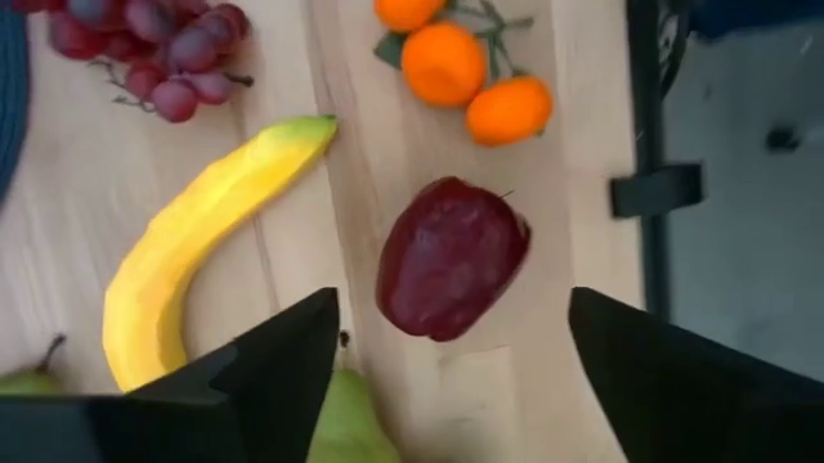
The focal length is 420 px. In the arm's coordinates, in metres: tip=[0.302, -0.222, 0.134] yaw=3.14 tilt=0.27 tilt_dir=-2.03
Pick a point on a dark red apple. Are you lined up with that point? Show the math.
Dark red apple: pixel (451, 259)
Spot straight below the gripper: (415, 256)
Error right in the picture ≈ 0.015 m
Error up in the picture ≈ -0.001 m
Picture right, in the arm's axes = (cos(yaw), sin(yaw)) = (cos(3.14), sin(3.14)) = (-1.000, 0.002)
Picture up, in the arm's axes = (-sin(yaw), cos(yaw)) = (-0.002, -1.000)
Move = error right · picture right + error up · picture up = 0.015 · (-1.000, 0.002) + (-0.001) · (-0.002, -1.000) = (-0.015, 0.001) m
Goal = tip + move = (0.302, -0.222) + (-0.015, 0.001) = (0.287, -0.221) m
Length of the move = √((-0.015)² + 0.001²) = 0.015 m
Lined up (within 0.02 m)? 0.015 < 0.02, so yes
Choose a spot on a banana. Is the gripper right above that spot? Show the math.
Banana: pixel (178, 247)
Spot straight below the gripper: (415, 256)
Error right in the picture ≈ -0.117 m
Error up in the picture ≈ 0.003 m
Picture right, in the arm's axes = (cos(yaw), sin(yaw)) = (cos(3.14), sin(3.14)) = (-1.000, 0.002)
Picture up, in the arm's axes = (-sin(yaw), cos(yaw)) = (-0.002, -1.000)
Move = error right · picture right + error up · picture up = -0.117 · (-1.000, 0.002) + 0.003 · (-0.002, -1.000) = (0.117, -0.003) m
Goal = tip + move = (0.302, -0.222) + (0.117, -0.003) = (0.419, -0.225) m
Length of the move = √(0.117² + (-0.003)²) = 0.117 m
Lined up (within 0.02 m)? 0.117 ≥ 0.02, so no
